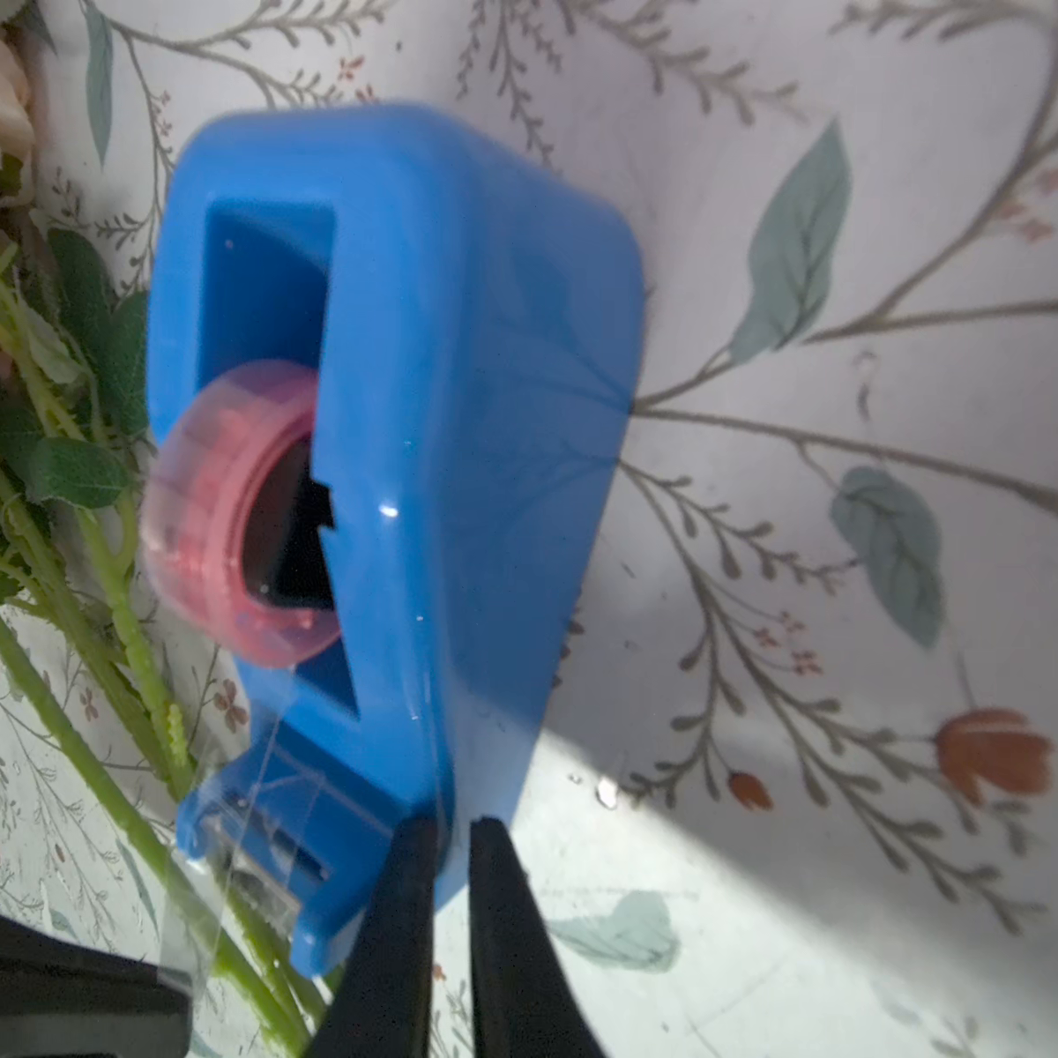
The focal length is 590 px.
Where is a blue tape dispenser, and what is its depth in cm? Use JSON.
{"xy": [398, 295], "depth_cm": 6.4}
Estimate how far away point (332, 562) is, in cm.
7.7
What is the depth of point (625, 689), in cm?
10.2
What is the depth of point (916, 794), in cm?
8.1
